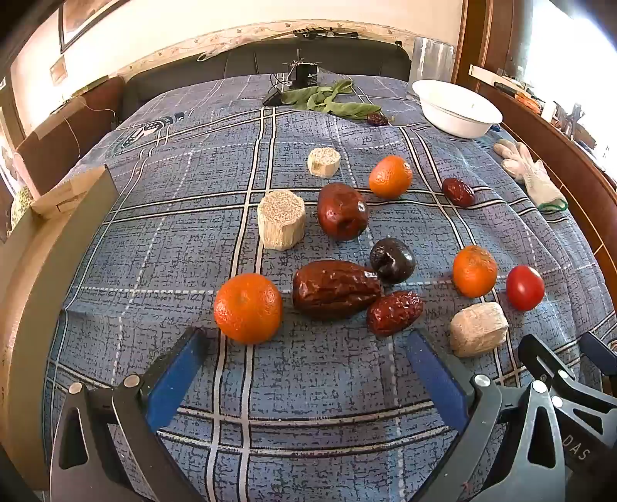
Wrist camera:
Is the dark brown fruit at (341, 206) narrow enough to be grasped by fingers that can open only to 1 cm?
No.
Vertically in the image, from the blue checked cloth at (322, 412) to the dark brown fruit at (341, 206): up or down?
Up.
